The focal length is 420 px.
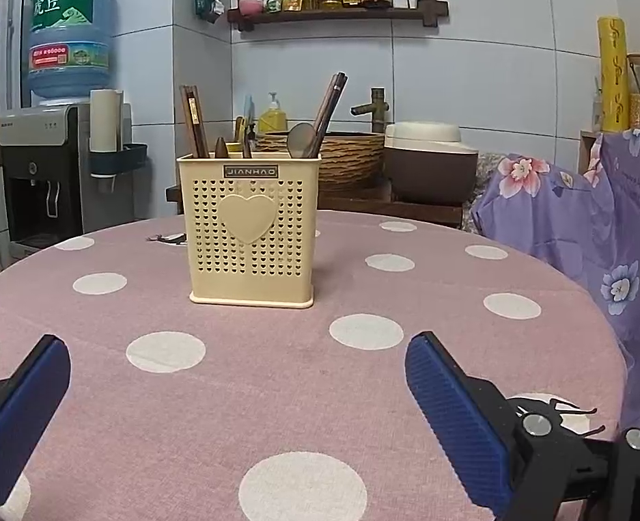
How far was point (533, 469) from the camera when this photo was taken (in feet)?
0.21

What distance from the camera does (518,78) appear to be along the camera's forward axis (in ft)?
3.98

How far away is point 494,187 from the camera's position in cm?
93.6

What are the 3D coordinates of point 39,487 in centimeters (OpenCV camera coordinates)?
(-15.0, 13.8, 17.6)

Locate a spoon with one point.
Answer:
(300, 137)

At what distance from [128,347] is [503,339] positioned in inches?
13.74

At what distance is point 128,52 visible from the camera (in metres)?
1.06

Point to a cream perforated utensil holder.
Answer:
(251, 236)

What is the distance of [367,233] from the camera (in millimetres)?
718

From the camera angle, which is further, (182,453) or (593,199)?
(593,199)

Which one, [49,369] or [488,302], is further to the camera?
[488,302]

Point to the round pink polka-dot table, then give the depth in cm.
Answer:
(271, 391), 30.3 cm

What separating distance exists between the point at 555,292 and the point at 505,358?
0.19 m

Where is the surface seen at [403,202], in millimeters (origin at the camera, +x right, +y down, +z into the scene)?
(201, -133, 984)

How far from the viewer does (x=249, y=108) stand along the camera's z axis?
1402 millimetres

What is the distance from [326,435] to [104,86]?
3.883 ft

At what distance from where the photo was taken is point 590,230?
867 mm

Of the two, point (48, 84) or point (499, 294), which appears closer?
point (499, 294)

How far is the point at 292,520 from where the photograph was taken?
192mm

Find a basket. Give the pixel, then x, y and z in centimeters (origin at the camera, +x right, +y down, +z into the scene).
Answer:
[345, 161], at (6.8, -24.7, 104.5)

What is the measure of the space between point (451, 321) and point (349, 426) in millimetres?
193
